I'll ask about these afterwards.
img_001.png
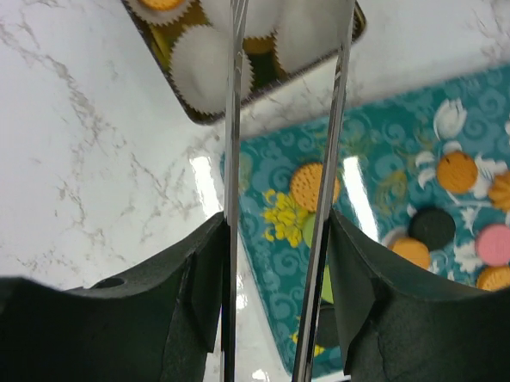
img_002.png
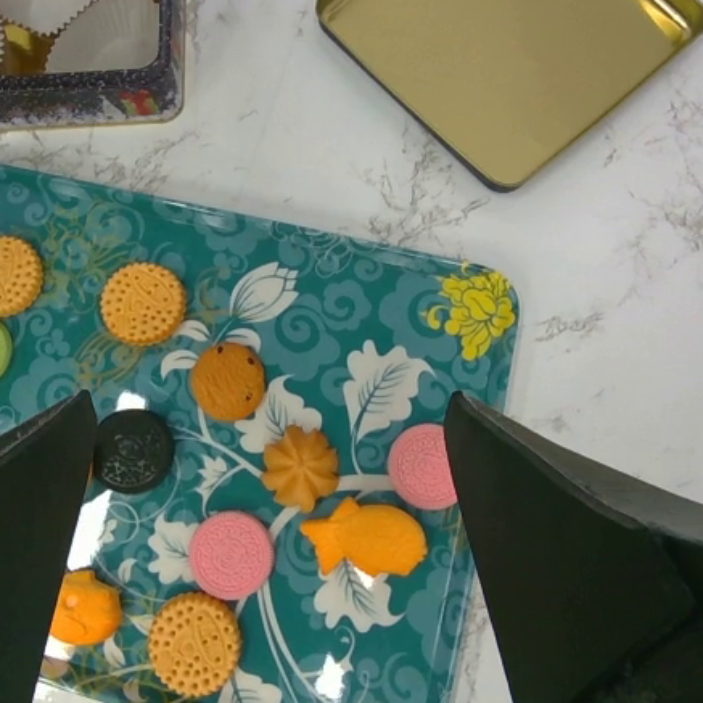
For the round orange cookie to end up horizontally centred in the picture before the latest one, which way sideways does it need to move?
left
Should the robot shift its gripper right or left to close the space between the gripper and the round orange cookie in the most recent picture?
left
